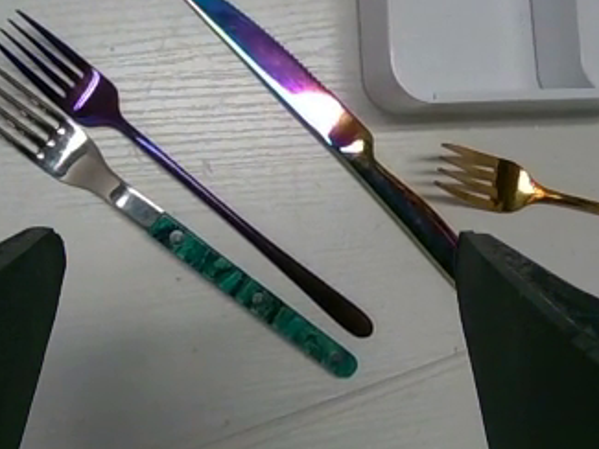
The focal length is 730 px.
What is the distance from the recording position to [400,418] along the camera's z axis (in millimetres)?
354

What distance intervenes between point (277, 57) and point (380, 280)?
117 millimetres

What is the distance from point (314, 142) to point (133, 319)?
0.380 ft

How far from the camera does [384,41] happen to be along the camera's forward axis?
12.25 inches

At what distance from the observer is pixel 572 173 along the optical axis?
14.65 inches

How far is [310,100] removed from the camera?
13.40 inches

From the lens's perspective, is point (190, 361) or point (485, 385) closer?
point (485, 385)

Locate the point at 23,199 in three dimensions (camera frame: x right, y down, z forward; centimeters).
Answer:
(-12.2, -1.1, 31.5)

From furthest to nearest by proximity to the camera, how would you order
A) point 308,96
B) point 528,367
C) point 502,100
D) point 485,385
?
point 308,96 → point 502,100 → point 485,385 → point 528,367

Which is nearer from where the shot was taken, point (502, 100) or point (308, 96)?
point (502, 100)

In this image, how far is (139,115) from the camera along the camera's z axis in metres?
0.325

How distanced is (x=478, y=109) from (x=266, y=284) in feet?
0.428

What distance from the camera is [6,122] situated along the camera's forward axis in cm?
31.2

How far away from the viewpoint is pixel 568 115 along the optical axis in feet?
1.218

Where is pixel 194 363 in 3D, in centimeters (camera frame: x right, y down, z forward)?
(-4.8, 6.2, 33.2)

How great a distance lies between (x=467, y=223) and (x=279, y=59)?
12.2cm

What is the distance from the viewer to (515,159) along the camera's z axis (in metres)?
0.365

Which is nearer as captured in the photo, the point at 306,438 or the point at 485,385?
the point at 485,385

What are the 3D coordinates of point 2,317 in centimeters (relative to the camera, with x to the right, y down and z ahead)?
(-5.0, 1.6, 12.1)

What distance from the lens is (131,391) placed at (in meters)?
0.326

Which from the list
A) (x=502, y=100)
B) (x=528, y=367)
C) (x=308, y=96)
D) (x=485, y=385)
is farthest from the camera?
(x=308, y=96)

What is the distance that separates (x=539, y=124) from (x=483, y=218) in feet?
0.187

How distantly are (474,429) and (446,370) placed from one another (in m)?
0.032
